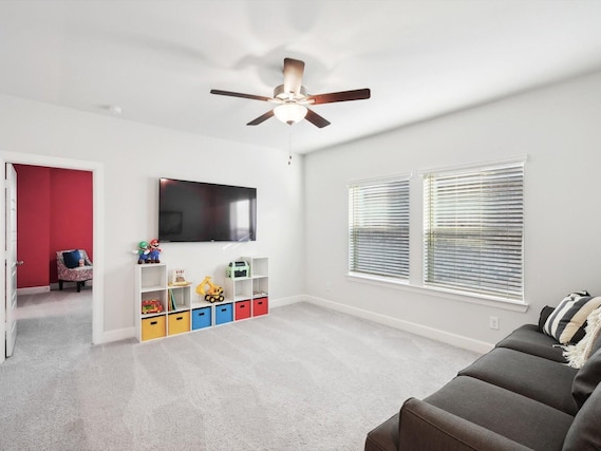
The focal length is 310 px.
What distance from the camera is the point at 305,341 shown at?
11.8 feet

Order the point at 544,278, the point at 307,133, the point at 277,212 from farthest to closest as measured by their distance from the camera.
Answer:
1. the point at 277,212
2. the point at 307,133
3. the point at 544,278

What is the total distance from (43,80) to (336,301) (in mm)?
4390

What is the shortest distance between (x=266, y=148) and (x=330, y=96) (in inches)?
109

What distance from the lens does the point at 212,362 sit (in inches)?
119

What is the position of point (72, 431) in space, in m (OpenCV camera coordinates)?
(-1.48, 1.33, 1.97)

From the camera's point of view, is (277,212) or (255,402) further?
(277,212)

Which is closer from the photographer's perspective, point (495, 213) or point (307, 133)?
point (495, 213)

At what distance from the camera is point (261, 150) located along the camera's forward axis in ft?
16.3

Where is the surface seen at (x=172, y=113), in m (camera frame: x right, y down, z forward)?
(-1.47, -1.28, 3.53)

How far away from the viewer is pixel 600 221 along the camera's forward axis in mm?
2664

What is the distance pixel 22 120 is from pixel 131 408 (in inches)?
118

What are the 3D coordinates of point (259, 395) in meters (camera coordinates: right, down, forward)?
(-0.33, 1.34, 2.44)

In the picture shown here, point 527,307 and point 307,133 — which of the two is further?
point 307,133

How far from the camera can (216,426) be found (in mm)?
2059

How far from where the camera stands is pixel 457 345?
11.4 feet

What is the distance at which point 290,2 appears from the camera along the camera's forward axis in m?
1.85

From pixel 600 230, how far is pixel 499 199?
2.66 feet

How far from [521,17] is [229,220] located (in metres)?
3.72

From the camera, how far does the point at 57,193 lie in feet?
21.2

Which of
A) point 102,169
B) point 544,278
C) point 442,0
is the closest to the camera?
point 442,0

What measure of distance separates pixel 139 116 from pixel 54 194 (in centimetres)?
438

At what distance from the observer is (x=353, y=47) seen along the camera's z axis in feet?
7.52
